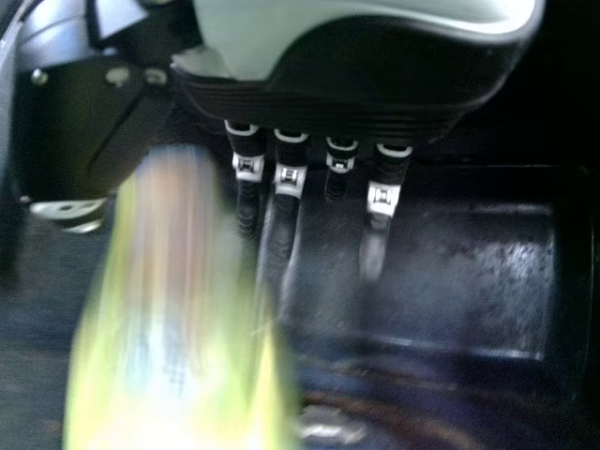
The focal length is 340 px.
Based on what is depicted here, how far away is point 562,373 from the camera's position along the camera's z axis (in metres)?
0.189

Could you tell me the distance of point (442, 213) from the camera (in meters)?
0.283

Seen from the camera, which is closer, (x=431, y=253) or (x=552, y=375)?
(x=552, y=375)

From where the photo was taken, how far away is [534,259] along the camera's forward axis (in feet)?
0.777

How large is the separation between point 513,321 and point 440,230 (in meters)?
0.100

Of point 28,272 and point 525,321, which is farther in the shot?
point 525,321

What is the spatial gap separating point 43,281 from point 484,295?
0.314 metres

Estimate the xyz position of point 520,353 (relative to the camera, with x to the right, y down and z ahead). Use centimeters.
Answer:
(16.4, 11.9, 22.2)

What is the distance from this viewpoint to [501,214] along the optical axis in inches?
10.12

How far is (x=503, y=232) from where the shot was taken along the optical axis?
254 millimetres

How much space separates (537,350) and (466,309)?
0.229 feet

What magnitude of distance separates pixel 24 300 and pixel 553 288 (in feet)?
1.182

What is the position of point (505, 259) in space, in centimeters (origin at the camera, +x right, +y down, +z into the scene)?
(15.7, 4.6, 25.0)

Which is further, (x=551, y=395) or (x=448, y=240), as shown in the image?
(x=448, y=240)

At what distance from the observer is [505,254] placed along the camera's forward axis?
0.250 meters

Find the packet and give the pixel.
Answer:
(172, 318)

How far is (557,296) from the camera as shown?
0.217 meters

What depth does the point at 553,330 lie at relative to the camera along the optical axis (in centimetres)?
21.2
